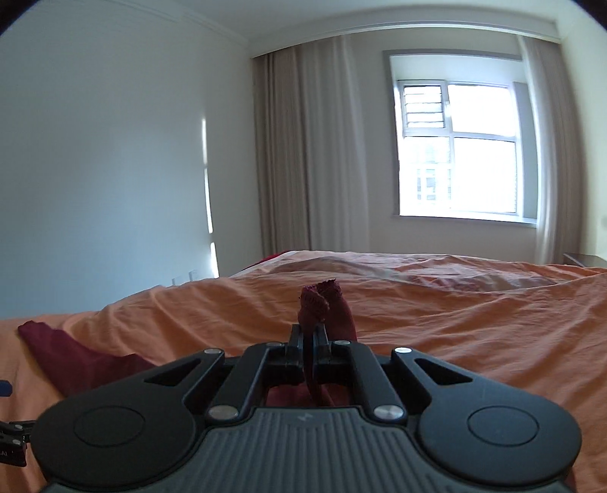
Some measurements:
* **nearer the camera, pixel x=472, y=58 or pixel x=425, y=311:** pixel x=425, y=311
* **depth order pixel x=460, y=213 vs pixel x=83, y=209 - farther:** pixel x=460, y=213
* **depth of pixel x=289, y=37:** 2.13 m
